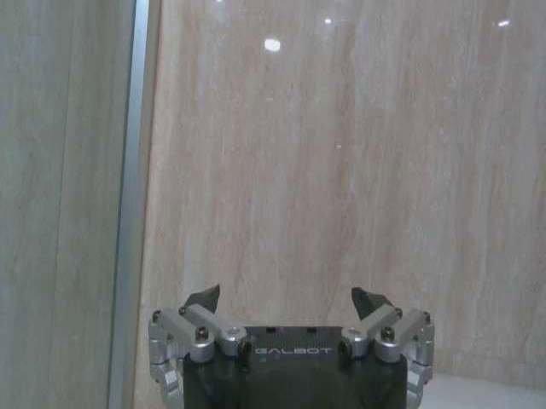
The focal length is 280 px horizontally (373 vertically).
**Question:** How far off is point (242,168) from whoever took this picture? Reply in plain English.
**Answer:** It's about 50.5 cm away.

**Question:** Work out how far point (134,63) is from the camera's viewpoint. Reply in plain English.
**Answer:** It's roughly 46.1 cm from the lens.

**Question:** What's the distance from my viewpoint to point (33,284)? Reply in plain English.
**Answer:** It's 47.5 cm away.

